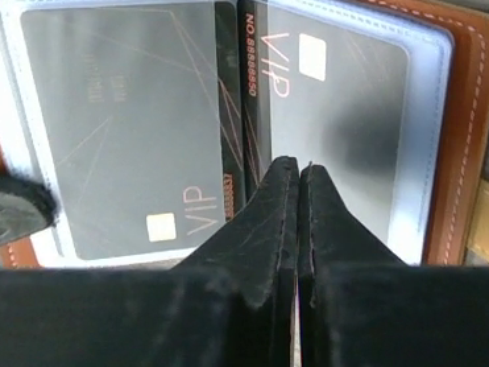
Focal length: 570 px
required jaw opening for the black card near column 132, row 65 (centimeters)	5.5
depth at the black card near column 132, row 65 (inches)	6.2
